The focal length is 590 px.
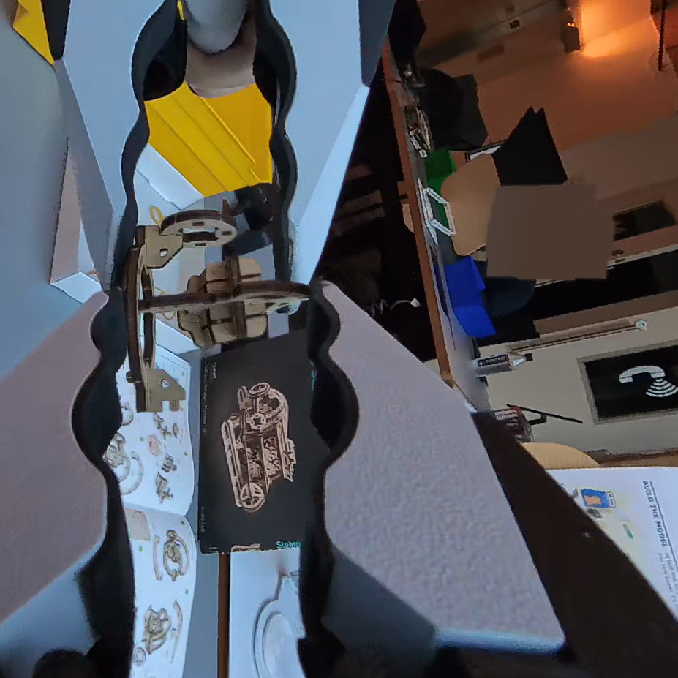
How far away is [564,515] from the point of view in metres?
0.084

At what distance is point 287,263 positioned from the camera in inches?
6.20

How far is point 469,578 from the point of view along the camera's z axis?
2.87 inches

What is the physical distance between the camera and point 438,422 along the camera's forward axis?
0.096 meters

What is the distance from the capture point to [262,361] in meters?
0.576

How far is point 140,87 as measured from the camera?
5.95 inches

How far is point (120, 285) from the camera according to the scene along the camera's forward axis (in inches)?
5.89

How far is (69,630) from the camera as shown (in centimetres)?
6.4

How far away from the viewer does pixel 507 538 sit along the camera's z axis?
0.259ft
